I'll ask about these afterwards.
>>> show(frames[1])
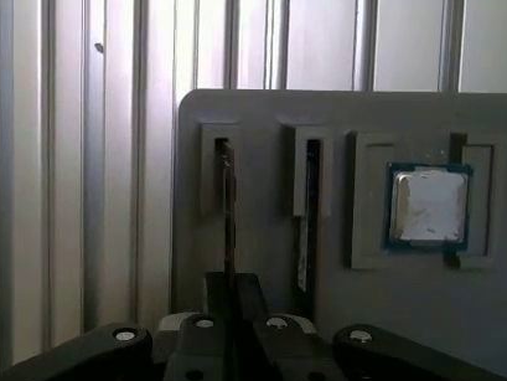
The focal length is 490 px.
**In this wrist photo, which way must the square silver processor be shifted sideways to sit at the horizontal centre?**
left

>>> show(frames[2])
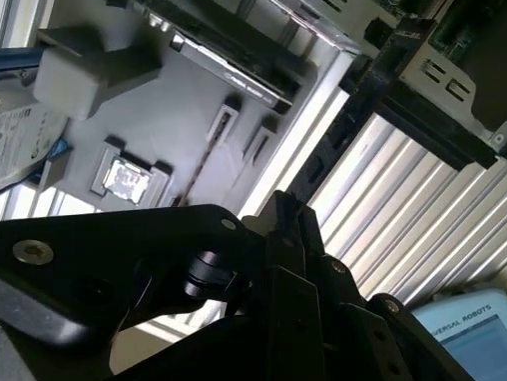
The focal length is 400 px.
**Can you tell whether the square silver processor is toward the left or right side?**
left

